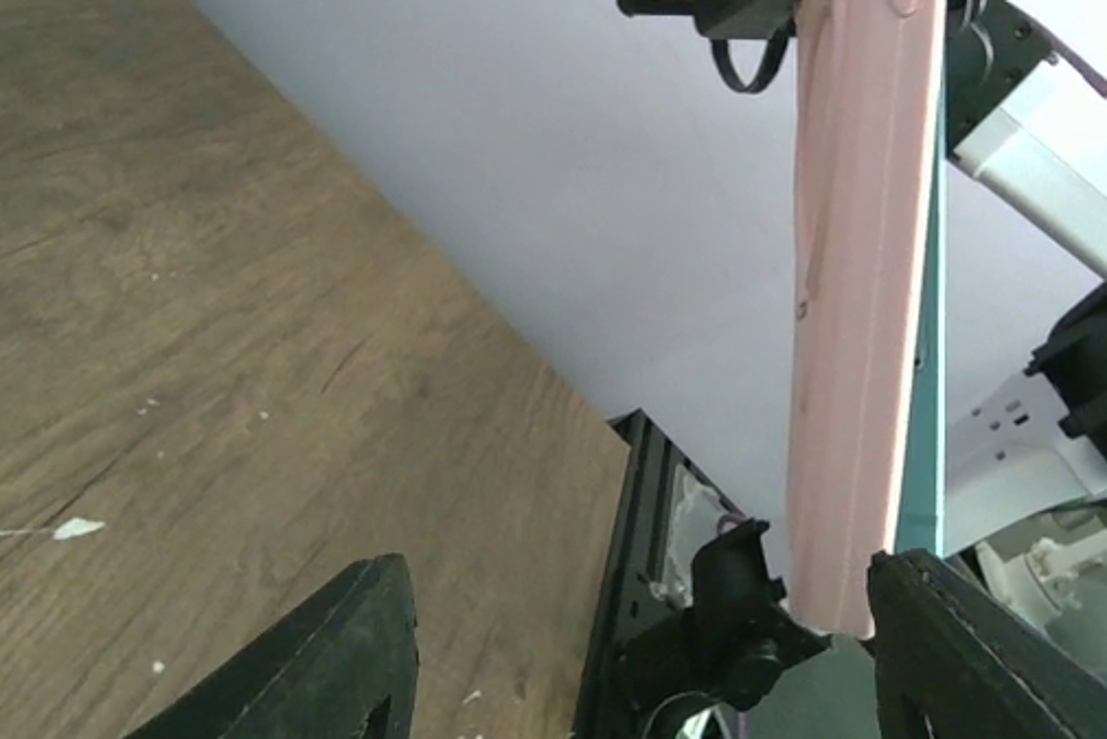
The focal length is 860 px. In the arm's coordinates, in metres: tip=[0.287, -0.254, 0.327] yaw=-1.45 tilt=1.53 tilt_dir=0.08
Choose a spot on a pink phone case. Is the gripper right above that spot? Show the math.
Pink phone case: at (871, 18)
Spot straight below the gripper: below the image
Gap right in the image: about -0.018 m
Gap up in the image: about 0.050 m
Image right, in the arm's axes = (cos(yaw), sin(yaw)) = (cos(-1.45), sin(-1.45)) = (0.121, -0.993)
Image up, in the arm's axes = (-sin(yaw), cos(yaw)) = (0.993, 0.121)
Move = gap right * image right + gap up * image up = -0.018 * (0.121, -0.993) + 0.050 * (0.993, 0.121) = (0.047, 0.024) m
New position = tip + move = (0.287, -0.254) + (0.047, 0.024) = (0.334, -0.230) m
Distance to move = sqrt(0.047^2 + 0.024^2) = 0.053 m
Lined up (within 0.02 m)? 0.053 >= 0.02, so no
